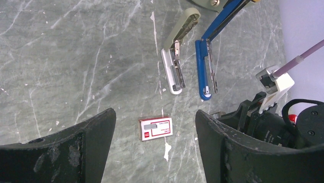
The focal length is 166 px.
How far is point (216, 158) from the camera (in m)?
0.09
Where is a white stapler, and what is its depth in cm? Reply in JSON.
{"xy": [173, 72], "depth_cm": 35.4}
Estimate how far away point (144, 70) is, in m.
0.34
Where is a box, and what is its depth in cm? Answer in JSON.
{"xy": [155, 129], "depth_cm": 32.4}
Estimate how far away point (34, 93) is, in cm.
24.7
